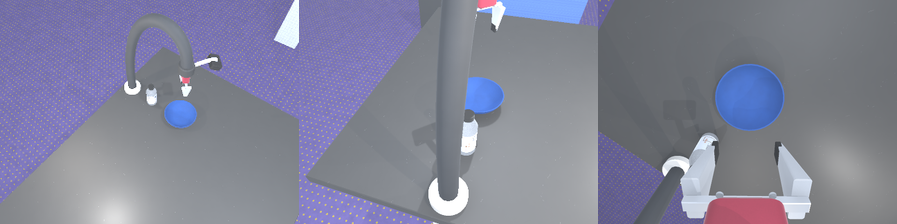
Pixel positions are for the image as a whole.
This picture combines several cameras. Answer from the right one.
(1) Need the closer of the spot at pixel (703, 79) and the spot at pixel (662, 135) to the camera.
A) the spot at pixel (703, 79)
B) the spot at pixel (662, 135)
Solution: A) the spot at pixel (703, 79)
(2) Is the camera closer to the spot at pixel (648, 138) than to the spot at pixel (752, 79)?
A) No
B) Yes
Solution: A) No
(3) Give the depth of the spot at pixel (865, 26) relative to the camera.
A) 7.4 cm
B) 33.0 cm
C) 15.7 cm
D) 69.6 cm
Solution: B) 33.0 cm
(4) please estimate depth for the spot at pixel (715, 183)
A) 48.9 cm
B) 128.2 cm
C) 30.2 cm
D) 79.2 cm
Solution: A) 48.9 cm
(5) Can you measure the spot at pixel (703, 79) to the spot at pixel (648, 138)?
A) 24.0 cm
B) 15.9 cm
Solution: A) 24.0 cm
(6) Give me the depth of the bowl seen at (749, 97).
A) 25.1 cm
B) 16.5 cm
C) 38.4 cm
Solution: C) 38.4 cm
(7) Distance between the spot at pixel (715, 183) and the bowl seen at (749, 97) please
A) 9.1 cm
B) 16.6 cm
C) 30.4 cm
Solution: C) 30.4 cm
